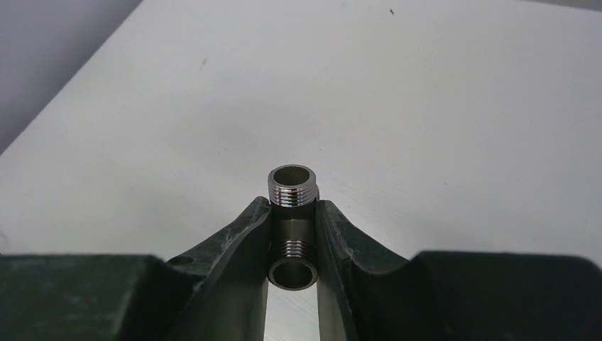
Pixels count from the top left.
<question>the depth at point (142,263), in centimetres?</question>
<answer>3.4</answer>
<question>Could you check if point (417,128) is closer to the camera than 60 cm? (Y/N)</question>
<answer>Y</answer>
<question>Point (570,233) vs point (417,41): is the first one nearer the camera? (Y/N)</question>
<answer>Y</answer>
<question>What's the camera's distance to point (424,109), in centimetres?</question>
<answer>40.4</answer>
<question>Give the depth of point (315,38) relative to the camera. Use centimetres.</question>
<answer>50.3</answer>
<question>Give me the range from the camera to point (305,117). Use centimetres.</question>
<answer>44.1</answer>
